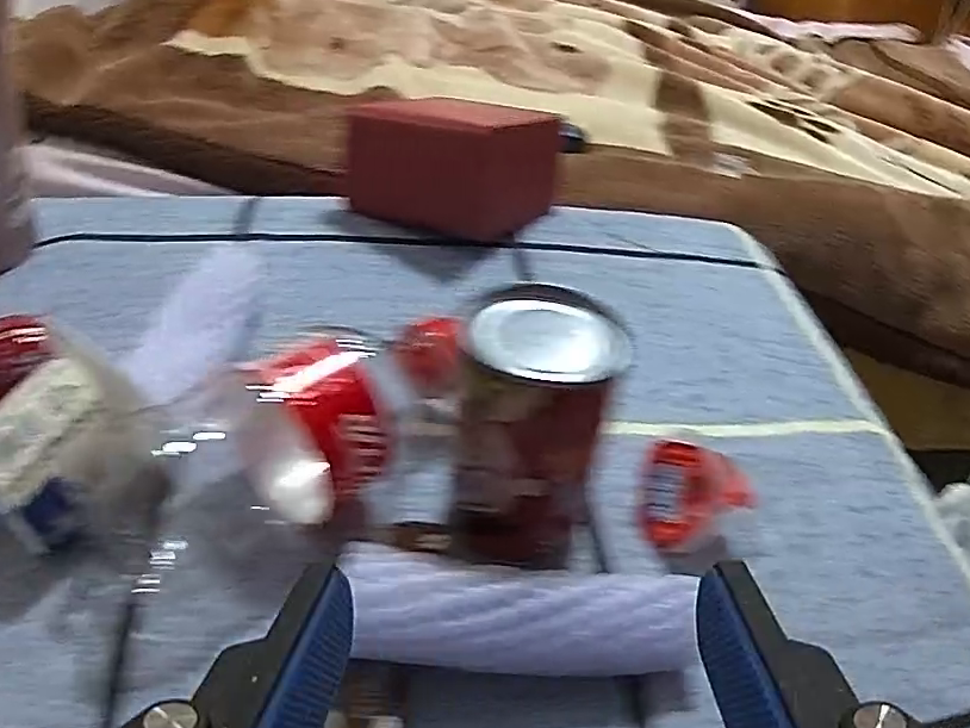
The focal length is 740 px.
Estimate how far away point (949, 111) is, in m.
1.002
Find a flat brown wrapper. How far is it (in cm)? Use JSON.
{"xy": [360, 717], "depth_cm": 18.9}
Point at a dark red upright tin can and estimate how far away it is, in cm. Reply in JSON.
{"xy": [533, 431], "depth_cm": 20.7}
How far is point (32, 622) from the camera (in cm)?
19.3
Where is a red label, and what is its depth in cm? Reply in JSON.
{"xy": [343, 411], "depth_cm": 22.4}
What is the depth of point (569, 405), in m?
0.204
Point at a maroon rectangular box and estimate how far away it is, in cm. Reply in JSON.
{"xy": [455, 169], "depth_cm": 37.8}
